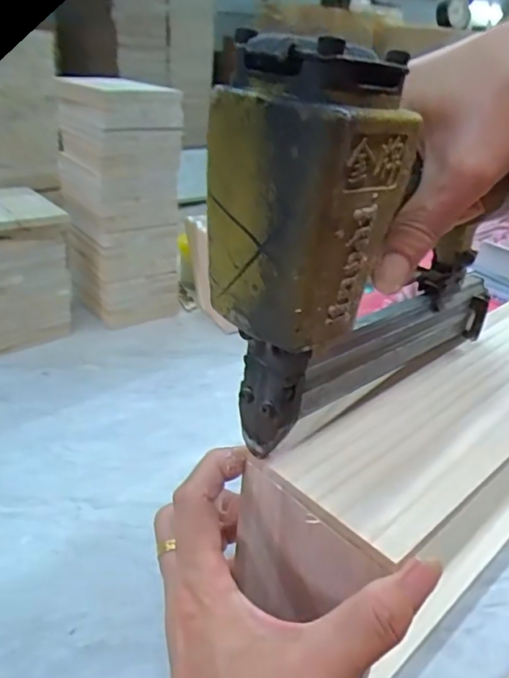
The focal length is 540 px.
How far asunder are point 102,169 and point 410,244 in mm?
405

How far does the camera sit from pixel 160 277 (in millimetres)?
620

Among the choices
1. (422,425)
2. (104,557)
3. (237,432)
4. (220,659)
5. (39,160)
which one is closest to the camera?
(220,659)

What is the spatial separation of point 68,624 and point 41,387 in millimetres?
246

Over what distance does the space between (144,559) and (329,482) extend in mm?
164

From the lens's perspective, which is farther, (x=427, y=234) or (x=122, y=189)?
(x=122, y=189)

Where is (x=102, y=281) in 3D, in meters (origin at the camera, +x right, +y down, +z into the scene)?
(-0.165, -0.063, 0.586)

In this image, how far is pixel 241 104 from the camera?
0.174 metres

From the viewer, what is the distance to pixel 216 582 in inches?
9.06

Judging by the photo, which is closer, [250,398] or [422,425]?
[250,398]

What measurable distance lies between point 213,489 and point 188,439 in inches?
8.28

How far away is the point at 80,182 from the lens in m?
0.575

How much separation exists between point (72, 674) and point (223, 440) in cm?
21.3

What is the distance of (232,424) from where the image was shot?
0.480 m

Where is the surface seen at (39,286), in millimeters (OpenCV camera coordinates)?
(-216, -52, 544)

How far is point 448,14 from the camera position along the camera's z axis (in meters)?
1.430

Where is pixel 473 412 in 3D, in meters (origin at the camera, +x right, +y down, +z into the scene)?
(0.122, 0.041, 0.303)

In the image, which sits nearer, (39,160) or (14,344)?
(14,344)

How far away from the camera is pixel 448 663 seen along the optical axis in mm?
298

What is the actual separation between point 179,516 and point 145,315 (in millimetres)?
406

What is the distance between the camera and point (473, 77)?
225 millimetres

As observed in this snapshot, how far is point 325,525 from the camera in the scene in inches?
9.16

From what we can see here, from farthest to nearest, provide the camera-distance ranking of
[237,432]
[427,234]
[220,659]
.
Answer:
[237,432], [427,234], [220,659]
